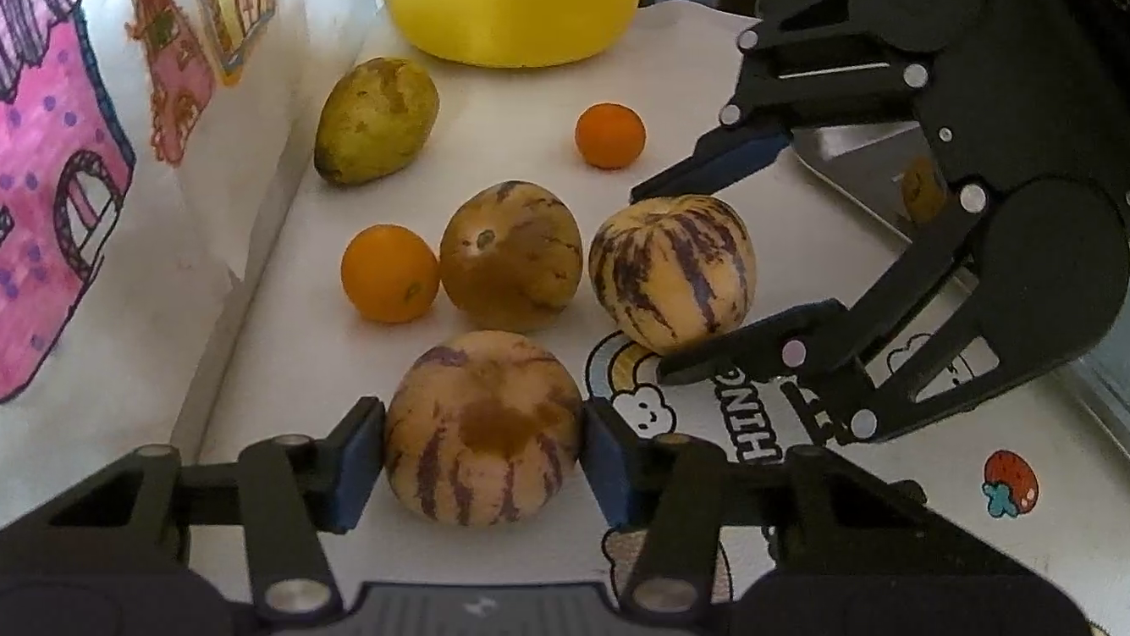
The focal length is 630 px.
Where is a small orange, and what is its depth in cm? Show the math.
Pixel: (612, 134)
Edges: (574, 136), (647, 136)
Span in the image = 647 - 574 = 73 px
True span ≈ 3.5 cm
Depth = focal length · true span / span in the image = 630 · 3.5 / 73 = 30.2 cm
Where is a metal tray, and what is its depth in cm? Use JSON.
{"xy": [852, 166], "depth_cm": 29.2}
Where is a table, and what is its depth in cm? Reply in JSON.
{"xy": [526, 137], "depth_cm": 32.2}
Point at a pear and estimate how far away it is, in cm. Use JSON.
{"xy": [375, 119], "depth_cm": 27.1}
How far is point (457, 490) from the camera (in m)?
0.14
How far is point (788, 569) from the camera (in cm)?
5.9
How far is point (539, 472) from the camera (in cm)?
13.8
